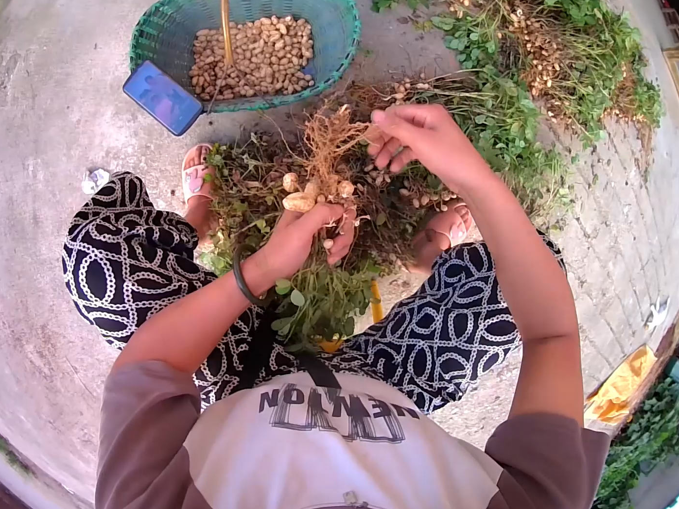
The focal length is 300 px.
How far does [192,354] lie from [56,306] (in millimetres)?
1085

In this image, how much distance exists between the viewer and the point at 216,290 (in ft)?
0.98

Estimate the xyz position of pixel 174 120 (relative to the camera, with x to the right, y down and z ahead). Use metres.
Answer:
(-0.298, -0.243, 0.444)

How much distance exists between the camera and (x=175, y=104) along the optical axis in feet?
1.42

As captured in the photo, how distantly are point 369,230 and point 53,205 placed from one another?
1.05 metres

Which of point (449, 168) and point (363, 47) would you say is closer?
point (449, 168)

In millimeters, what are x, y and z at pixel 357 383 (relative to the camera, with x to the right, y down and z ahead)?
(27, 183, 398)

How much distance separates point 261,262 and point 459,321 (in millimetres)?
311

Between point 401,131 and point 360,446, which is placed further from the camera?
point 401,131

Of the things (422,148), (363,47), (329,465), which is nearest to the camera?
(329,465)

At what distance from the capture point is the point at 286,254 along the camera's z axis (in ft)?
0.95

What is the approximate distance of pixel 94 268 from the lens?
0.24 metres

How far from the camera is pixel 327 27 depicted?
526mm

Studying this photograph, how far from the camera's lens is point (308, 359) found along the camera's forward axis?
44.9 cm

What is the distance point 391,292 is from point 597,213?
3.545 feet

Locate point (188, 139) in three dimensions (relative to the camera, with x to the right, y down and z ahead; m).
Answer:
(-0.382, -0.293, 0.651)

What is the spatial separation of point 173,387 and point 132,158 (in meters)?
0.69

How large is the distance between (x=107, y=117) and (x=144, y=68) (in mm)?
365

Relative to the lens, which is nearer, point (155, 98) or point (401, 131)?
point (401, 131)

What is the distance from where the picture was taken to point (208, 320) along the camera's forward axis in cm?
29.2

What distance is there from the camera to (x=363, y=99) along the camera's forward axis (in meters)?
0.66

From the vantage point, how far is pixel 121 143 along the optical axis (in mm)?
624

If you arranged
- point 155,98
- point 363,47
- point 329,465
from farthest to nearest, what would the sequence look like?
point 363,47 > point 155,98 > point 329,465
